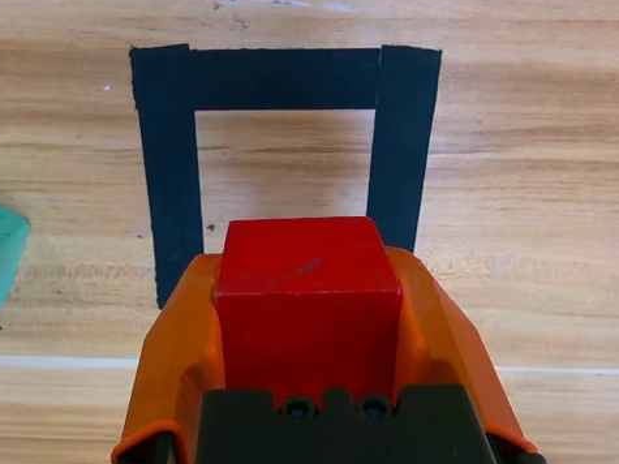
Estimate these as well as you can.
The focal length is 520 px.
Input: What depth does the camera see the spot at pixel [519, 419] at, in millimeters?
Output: 243 mm
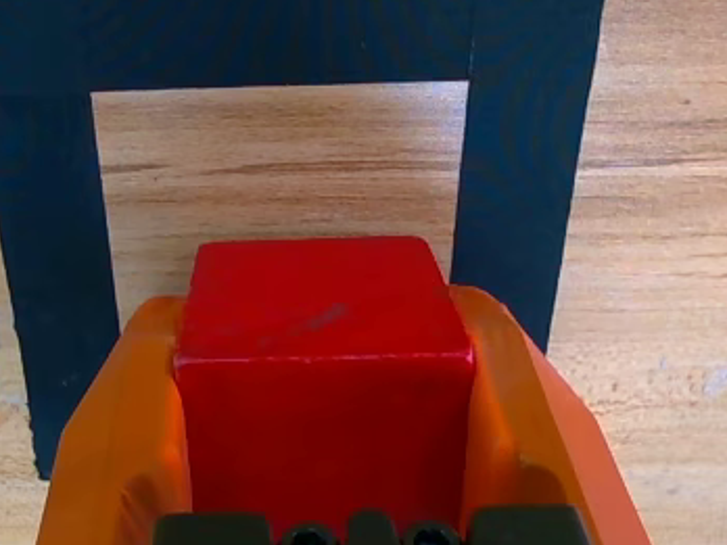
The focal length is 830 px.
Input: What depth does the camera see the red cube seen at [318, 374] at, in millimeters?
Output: 112 mm
